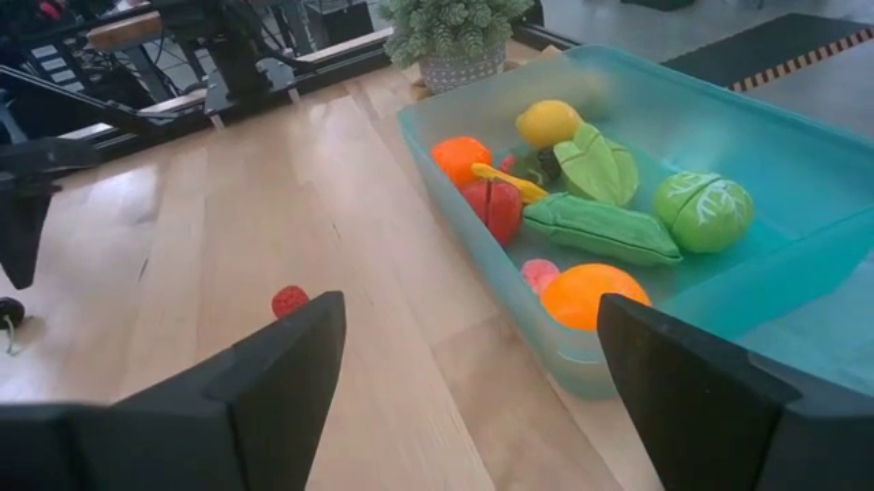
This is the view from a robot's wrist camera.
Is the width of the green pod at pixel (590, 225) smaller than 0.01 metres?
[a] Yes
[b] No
b
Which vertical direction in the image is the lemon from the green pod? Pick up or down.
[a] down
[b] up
b
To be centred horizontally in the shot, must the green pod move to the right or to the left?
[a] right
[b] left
b
